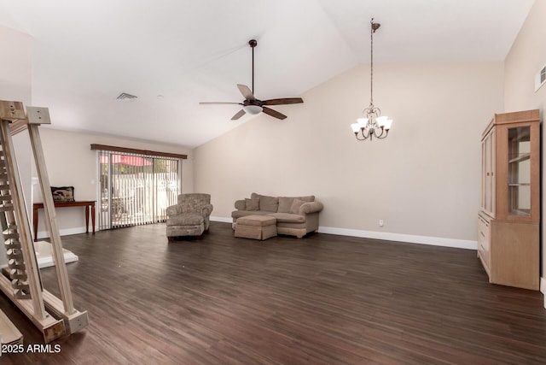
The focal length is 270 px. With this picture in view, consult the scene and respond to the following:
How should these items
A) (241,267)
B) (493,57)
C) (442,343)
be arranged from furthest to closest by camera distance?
(493,57) → (241,267) → (442,343)

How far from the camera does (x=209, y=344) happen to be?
187 centimetres

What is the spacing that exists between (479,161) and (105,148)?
788 cm

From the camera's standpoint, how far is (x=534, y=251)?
283cm

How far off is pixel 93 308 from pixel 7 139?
60.7 inches

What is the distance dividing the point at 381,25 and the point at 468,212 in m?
3.46

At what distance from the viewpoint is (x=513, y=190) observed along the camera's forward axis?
9.83 ft

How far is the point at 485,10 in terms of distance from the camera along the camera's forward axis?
3.28m

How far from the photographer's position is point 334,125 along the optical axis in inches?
239

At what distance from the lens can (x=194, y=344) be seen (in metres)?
1.88

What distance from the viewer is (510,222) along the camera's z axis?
2.95 m

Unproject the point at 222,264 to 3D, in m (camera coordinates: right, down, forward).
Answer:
(-0.71, 1.14, 3.75)

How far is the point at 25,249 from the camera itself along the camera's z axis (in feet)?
6.39

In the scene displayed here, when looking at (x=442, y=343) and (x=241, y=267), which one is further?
(x=241, y=267)

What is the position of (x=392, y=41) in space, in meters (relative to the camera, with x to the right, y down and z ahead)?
(1.98, -2.34, 4.47)

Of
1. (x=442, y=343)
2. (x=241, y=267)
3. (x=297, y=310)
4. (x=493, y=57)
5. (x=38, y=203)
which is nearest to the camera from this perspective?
(x=442, y=343)

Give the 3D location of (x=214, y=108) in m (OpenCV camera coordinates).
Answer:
(-1.36, -1.73, 6.27)

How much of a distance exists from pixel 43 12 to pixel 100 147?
3.94m

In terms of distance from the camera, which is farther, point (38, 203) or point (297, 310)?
point (38, 203)

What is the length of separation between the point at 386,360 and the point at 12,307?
3173 mm

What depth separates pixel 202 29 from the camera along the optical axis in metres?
3.74

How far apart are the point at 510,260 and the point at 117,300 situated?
411 centimetres

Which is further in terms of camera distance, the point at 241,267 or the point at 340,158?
the point at 340,158
